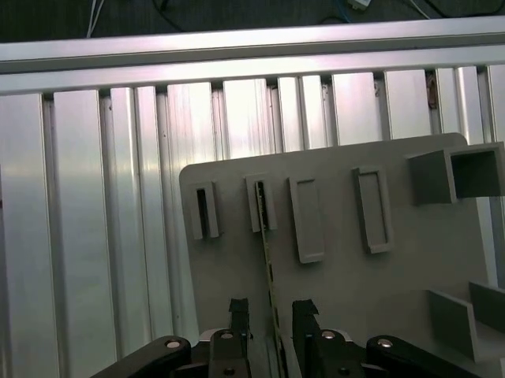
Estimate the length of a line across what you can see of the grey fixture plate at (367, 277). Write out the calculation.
Real size ≈ 20.5 cm
Edge pixels: (194, 287), (483, 253)
Size in the image = √((483 - 194)² + (287 - 253)²) = 291 px
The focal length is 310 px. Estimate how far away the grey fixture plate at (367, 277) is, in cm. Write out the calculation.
Depth = focal length · real size / size in the image = 310 · 20.5 / 291 = 21.8 cm
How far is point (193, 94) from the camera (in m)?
0.224
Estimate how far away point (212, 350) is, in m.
0.104
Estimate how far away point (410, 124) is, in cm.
22.8
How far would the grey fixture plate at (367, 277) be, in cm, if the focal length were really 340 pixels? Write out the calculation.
Depth = focal length · real size / size in the image = 340 · 20.5 / 291 = 24.0 cm
